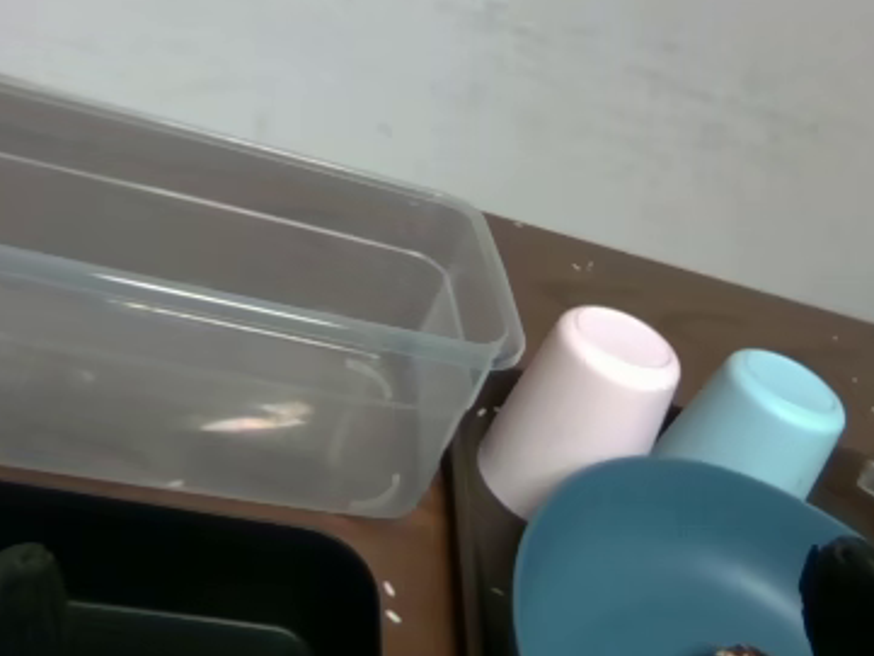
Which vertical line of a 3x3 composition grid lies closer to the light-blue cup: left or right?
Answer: right
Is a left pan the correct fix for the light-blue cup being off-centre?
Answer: no
